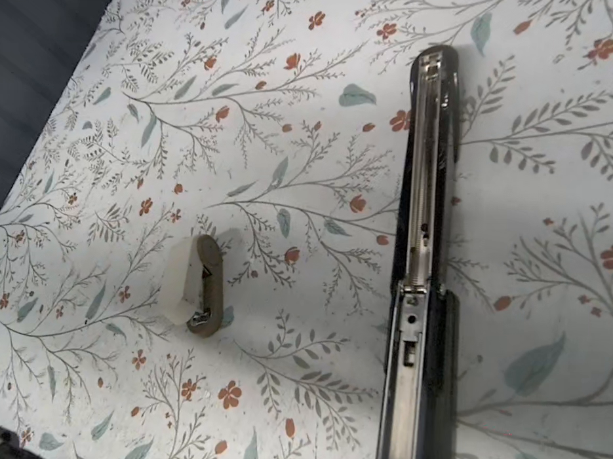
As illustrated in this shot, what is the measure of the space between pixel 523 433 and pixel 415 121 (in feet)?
0.517

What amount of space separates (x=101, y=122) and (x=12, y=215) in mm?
160

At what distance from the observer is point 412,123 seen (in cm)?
26.0

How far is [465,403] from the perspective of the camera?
21.2 cm

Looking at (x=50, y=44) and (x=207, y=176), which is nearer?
(x=207, y=176)

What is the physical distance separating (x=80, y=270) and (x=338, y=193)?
0.873 feet

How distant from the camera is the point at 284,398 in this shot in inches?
10.05

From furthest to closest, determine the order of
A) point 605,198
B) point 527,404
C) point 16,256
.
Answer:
point 16,256 > point 605,198 > point 527,404

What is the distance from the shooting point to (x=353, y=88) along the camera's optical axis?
1.094ft

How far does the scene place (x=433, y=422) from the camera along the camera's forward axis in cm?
19.6

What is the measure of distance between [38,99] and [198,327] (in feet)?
1.653

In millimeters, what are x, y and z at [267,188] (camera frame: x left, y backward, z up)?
(31, -333, 28)

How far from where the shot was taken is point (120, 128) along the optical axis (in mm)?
477

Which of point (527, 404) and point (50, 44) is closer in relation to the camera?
point (527, 404)

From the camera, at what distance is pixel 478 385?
213mm

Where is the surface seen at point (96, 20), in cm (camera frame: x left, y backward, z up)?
(32.6, -67.6, 30.0)

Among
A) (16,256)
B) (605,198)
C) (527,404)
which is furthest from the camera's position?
(16,256)

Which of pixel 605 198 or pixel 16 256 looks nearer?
pixel 605 198

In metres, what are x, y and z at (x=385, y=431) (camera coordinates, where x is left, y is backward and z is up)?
(-0.035, -0.197, -0.086)

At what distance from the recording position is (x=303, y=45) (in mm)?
382

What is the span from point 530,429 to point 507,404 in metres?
0.013

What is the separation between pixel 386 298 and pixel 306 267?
0.058m

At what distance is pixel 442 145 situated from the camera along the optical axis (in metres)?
0.247
